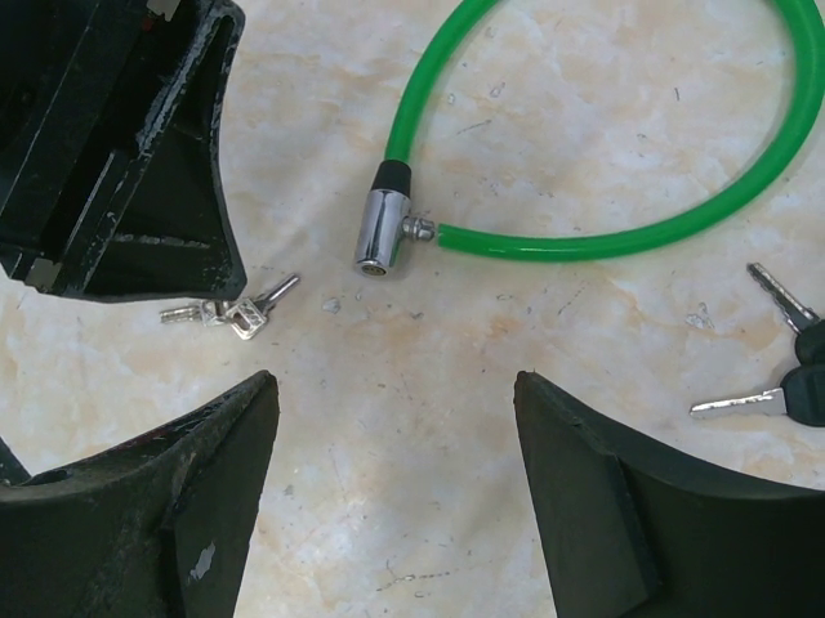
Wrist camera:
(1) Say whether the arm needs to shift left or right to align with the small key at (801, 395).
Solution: right
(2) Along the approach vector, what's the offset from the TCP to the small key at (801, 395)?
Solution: 25 millimeters
